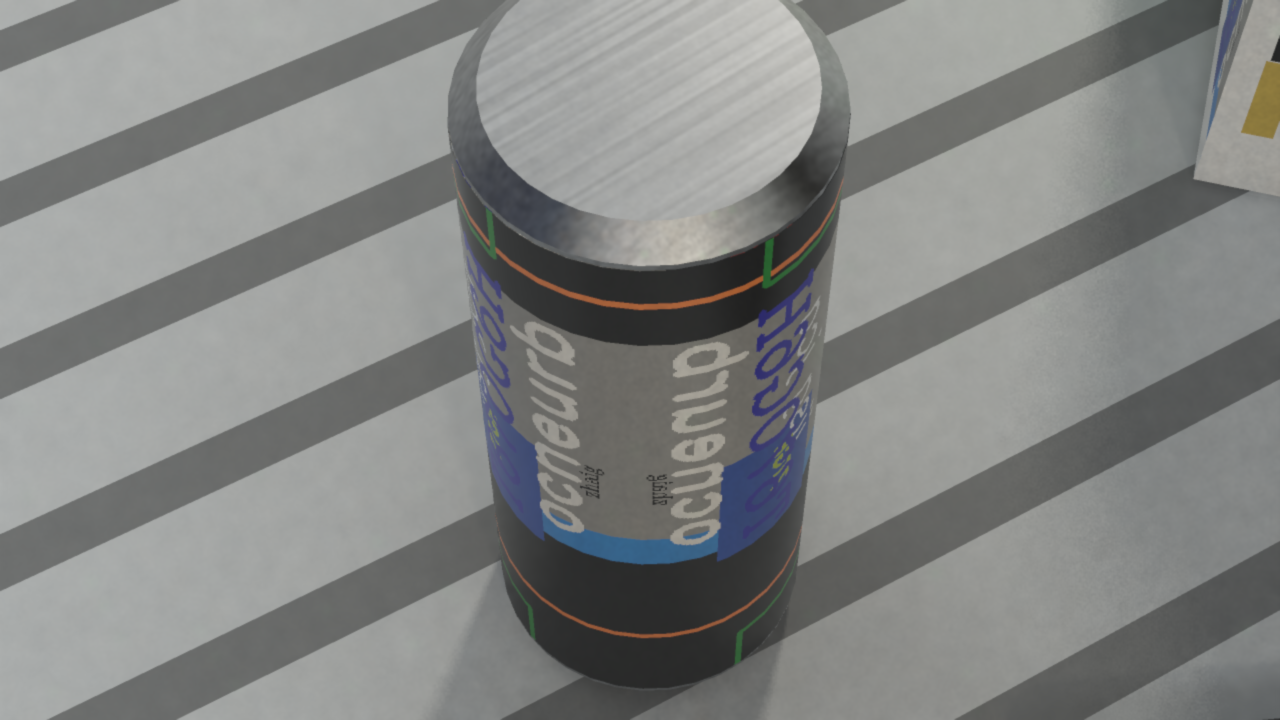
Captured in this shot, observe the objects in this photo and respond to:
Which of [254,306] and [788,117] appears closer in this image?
[788,117]

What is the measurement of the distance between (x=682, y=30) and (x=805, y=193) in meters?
0.029

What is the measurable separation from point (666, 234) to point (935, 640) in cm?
14.2

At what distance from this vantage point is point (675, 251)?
0.890ft

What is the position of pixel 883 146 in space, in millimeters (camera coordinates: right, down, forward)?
(50, -44, 448)

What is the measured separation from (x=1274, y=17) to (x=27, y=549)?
9.78 inches

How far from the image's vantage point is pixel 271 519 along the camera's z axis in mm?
400

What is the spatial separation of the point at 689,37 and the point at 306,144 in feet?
0.586

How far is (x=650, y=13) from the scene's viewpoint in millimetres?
289

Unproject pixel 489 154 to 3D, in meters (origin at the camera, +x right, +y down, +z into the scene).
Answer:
(-0.019, -0.026, 0.277)

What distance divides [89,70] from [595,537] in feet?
0.622

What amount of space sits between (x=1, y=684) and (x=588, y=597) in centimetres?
11.0

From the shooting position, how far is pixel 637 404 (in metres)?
0.299

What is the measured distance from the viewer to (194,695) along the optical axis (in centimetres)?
38.1

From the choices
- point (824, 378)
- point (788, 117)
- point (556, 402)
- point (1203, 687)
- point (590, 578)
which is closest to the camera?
point (788, 117)

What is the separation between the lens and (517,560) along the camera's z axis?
362 millimetres

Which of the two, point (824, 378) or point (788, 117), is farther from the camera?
point (824, 378)

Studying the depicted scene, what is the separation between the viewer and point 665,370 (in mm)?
292

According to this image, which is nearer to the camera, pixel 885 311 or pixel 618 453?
pixel 618 453

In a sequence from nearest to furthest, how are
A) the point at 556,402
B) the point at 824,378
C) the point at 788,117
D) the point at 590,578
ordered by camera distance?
the point at 788,117, the point at 556,402, the point at 590,578, the point at 824,378

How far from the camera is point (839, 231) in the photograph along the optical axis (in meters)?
0.436

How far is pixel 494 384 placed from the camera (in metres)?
0.318

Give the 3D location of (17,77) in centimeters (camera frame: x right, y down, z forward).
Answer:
(-13.1, -6.0, 45.9)
